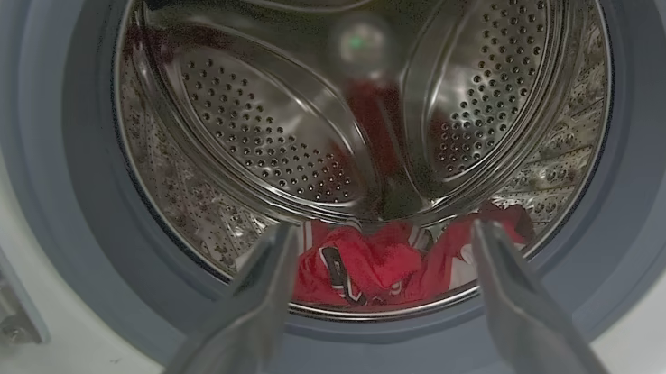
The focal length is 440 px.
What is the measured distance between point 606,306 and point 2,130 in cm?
31.8

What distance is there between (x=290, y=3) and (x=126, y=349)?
1.326 feet

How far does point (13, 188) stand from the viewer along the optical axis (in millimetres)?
225

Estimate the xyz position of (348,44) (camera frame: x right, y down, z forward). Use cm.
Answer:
(2.0, -17.2, 54.9)

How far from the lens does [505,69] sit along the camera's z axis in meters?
0.558

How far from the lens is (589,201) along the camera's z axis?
271mm

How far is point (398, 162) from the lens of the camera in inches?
24.45

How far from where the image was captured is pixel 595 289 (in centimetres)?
24.1

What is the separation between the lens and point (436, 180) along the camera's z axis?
630 millimetres

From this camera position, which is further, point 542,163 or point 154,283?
point 542,163

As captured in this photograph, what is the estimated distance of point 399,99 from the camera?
22.74 inches

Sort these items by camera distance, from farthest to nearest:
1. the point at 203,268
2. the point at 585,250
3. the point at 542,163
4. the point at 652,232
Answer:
the point at 542,163, the point at 203,268, the point at 585,250, the point at 652,232

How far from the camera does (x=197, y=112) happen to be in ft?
2.022

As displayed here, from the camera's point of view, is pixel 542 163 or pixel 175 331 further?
pixel 542 163

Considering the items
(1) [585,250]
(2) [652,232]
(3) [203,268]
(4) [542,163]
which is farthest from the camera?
(4) [542,163]

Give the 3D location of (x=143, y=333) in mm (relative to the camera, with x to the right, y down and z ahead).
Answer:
(-108, 84, 267)

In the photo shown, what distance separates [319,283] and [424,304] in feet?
0.363

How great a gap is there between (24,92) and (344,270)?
29.4cm

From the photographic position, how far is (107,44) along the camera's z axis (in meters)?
0.263

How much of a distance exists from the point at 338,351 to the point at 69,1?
255 mm

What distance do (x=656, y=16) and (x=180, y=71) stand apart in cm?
53.3

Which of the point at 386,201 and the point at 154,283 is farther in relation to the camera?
the point at 386,201

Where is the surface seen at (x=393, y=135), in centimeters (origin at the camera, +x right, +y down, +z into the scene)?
(8.1, -6.9, 60.2)
